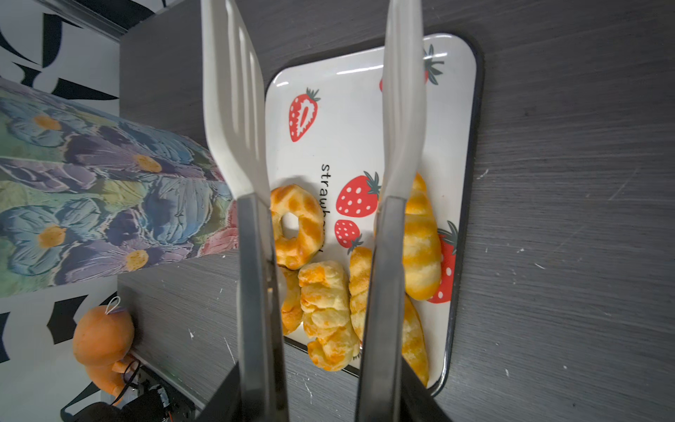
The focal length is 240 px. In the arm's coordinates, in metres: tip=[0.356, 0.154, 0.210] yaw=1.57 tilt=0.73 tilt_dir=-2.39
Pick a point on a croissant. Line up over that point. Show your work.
Croissant: at (324, 296)
Going straight down, the gripper lands at: (404, 274)
Error right in the picture: about -0.081 m
Error up in the picture: about -0.027 m
Picture right, in the arm's axes = (cos(yaw), sin(yaw)) = (cos(1.57), sin(1.57)) = (0.001, 1.000)
Picture up, in the arm's axes = (-sin(yaw), cos(yaw)) = (-1.000, 0.001)
Move = error right * picture right + error up * picture up = -0.081 * (0.001, 1.000) + (-0.027) * (-1.000, 0.001) = (0.027, -0.081) m
Target = tip + move = (0.356, 0.154) + (0.027, -0.081) = (0.383, 0.073) m
Distance to move = sqrt(0.027^2 + (-0.081)^2) = 0.085 m
Lined up before the move (within 0.02 m)? 0.085 >= 0.02, so no
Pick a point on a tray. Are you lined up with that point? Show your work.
Tray: at (324, 150)
Going straight down, the gripper lands at: (404, 274)
Error right in the picture: about -0.102 m
Error up in the picture: about 0.135 m
Picture right, in the arm's axes = (cos(yaw), sin(yaw)) = (cos(1.57), sin(1.57)) = (0.001, 1.000)
Picture up, in the arm's axes = (-sin(yaw), cos(yaw)) = (-1.000, 0.001)
Move = error right * picture right + error up * picture up = -0.102 * (0.001, 1.000) + 0.135 * (-1.000, 0.001) = (-0.135, -0.102) m
Target = tip + move = (0.356, 0.154) + (-0.135, -0.102) = (0.221, 0.052) m
Distance to move = sqrt((-0.135)^2 + (-0.102)^2) = 0.169 m
Lined up (within 0.02 m)? 0.169 >= 0.02, so no
